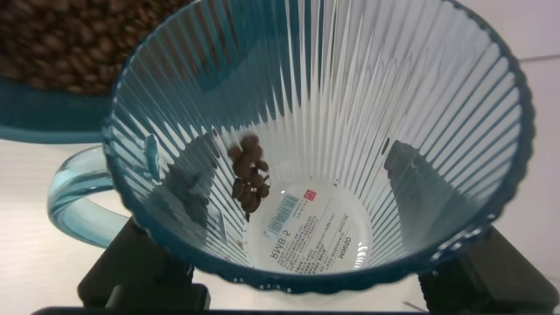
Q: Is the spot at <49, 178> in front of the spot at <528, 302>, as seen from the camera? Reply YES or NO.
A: NO
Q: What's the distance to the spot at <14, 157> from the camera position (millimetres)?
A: 169 millimeters
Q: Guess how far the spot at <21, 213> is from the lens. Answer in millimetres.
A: 174 millimeters
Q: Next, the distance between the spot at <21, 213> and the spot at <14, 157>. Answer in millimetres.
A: 35 millimeters
